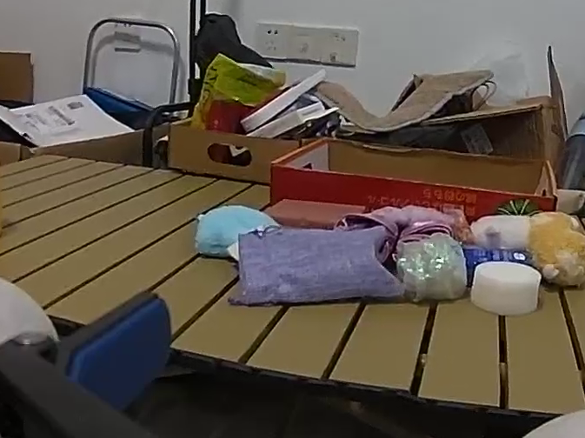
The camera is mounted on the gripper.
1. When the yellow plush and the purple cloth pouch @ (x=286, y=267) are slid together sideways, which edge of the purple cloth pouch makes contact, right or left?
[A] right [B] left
A
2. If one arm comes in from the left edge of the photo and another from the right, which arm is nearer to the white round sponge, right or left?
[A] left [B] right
B
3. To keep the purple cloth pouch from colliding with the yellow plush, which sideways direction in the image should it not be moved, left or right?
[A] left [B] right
B
